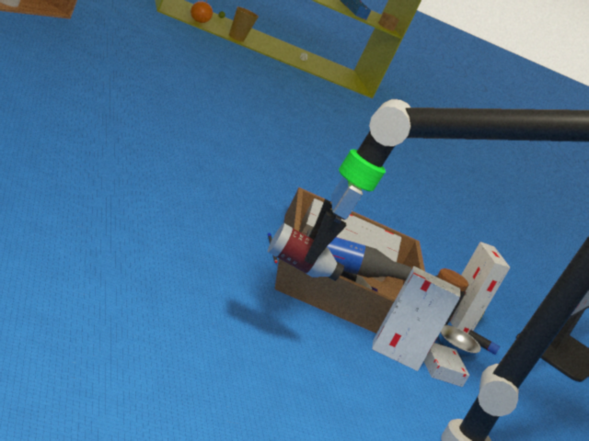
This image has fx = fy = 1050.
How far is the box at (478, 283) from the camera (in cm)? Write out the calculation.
Physical span: about 18.1 cm
Edge pixels: (454, 326), (497, 251)
Span in the image = sqrt((497 - 454)^2 + (326 - 251)^2) = 86 px
Depth = focal length * physical span / span in the image = 1050 * 18.1 / 86 = 221.0 cm
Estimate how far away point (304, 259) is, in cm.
169.6
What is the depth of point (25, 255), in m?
1.69
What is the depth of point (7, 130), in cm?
210.9
